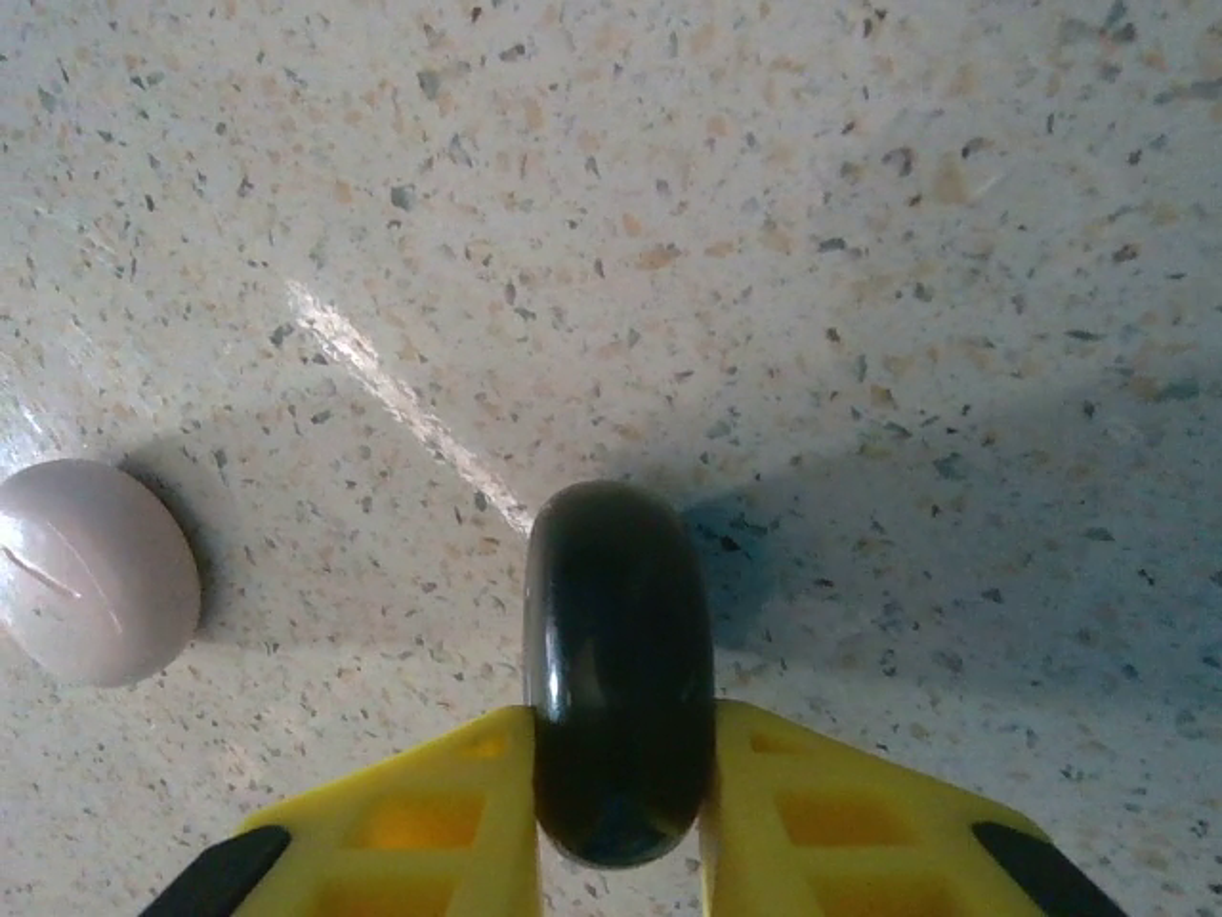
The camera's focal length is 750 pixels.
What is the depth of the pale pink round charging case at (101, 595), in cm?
15.5
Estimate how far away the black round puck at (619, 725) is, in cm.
8.7
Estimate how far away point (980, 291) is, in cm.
9.3
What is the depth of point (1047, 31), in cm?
8.3
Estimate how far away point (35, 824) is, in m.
0.22
